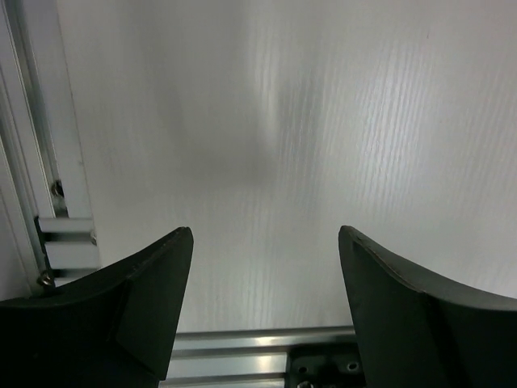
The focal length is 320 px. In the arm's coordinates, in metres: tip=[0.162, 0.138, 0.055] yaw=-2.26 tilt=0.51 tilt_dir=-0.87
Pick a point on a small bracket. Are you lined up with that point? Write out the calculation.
Small bracket: pixel (315, 365)
Where the gripper would land: (257, 198)
Gap right in the picture ≈ 0.043 m
Gap up in the picture ≈ -0.142 m
Picture right, in the arm's axes = (cos(yaw), sin(yaw)) = (cos(-2.26), sin(-2.26)) = (-0.636, -0.772)
Picture up, in the arm's axes = (-sin(yaw), cos(yaw)) = (0.772, -0.636)
Move = gap right × picture right + gap up × picture up = 0.043 × (-0.636, -0.772) + (-0.142) × (0.772, -0.636) = (-0.137, 0.057) m
Target = tip + move = (0.162, 0.138) + (-0.137, 0.057) = (0.025, 0.195) m
Distance to move = √((-0.137)² + 0.057²) = 0.148 m
Lined up (within 0.02 m)? 0.148 ≥ 0.02, so no
